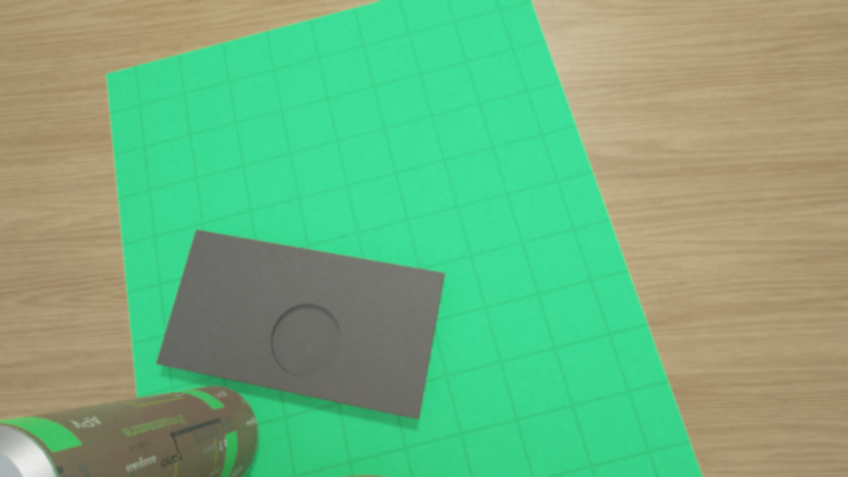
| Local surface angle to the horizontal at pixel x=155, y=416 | 90° |
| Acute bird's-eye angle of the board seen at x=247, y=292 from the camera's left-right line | 11° |
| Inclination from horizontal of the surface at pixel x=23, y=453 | 45° |
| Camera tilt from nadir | 14° |
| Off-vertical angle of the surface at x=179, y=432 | 0° |
